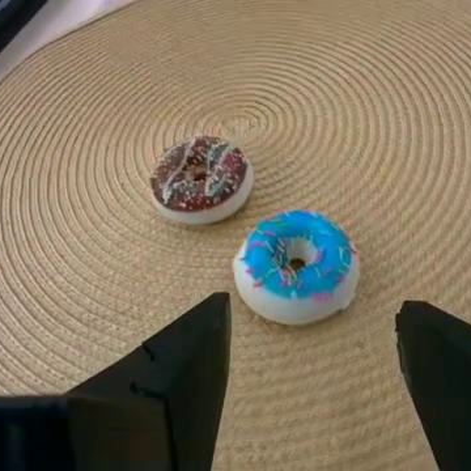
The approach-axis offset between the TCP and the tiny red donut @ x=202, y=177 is 9.8 centimetres.
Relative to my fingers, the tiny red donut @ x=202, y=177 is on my left.
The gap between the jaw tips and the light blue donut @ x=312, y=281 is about 5.1 centimetres.
